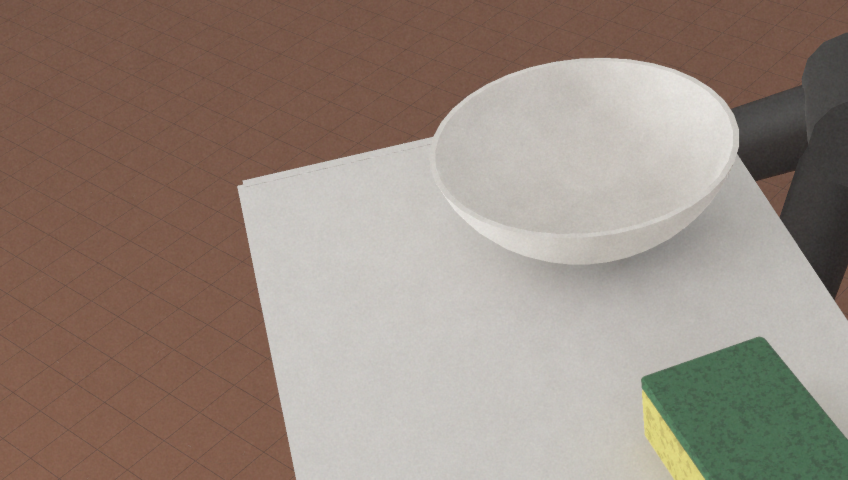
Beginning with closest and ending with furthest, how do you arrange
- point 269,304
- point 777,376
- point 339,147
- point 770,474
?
point 770,474
point 777,376
point 269,304
point 339,147

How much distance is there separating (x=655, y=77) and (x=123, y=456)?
944mm

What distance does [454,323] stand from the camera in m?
0.772

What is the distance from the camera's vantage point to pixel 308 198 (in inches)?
34.22

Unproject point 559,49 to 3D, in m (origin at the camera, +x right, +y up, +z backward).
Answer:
(0.181, 0.255, -2.122)

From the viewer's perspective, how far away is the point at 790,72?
2.007 meters

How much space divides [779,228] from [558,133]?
13.3cm

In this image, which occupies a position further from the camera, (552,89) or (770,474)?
(552,89)

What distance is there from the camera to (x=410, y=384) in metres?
0.742

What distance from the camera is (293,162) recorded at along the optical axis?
1.996m

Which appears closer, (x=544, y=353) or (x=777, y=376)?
(x=777, y=376)

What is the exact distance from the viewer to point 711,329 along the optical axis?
745 mm

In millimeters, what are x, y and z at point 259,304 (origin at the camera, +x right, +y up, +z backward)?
(-185, -73, -1785)

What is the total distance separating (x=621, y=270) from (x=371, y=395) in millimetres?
143

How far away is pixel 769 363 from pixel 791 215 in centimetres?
65.1

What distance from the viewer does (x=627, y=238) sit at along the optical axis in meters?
0.741

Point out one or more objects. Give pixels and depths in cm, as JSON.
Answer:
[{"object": "bowl", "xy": [585, 158], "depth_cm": 85.4}]

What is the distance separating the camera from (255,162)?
2007mm
